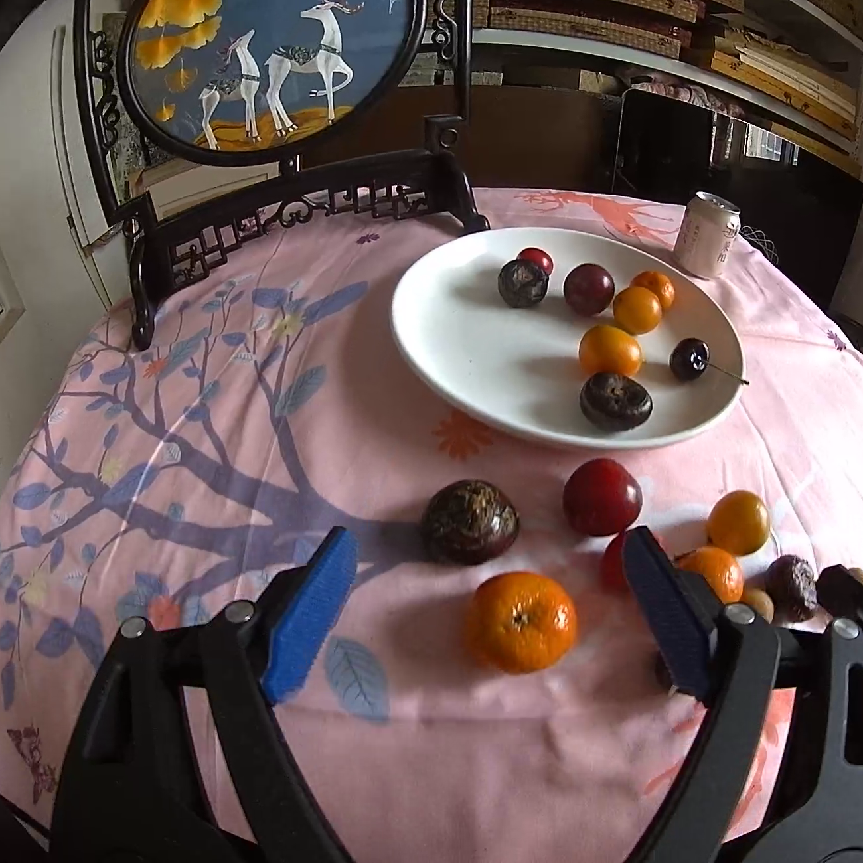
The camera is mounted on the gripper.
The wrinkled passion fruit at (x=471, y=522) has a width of 0.044 metres.
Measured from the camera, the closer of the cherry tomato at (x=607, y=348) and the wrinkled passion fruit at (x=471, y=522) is the wrinkled passion fruit.
